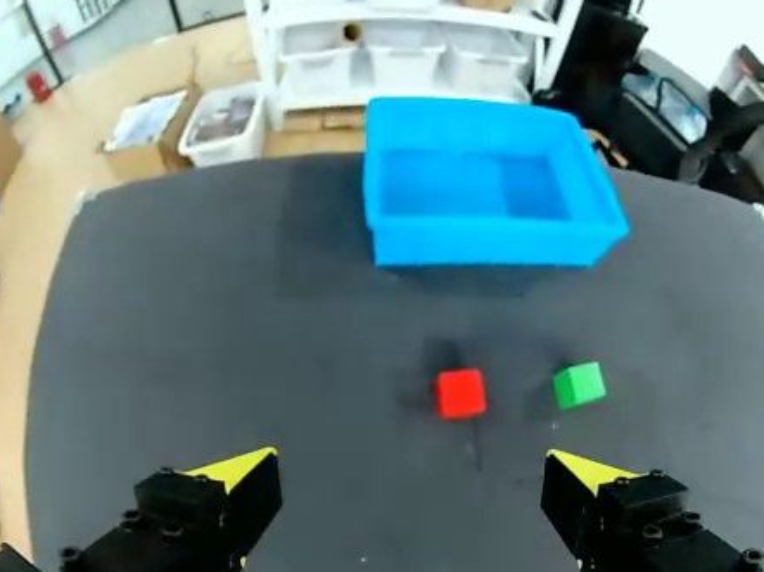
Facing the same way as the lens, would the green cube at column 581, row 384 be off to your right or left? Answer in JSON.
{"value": "right"}
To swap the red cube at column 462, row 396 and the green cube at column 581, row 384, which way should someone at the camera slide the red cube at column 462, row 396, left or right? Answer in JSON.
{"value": "right"}
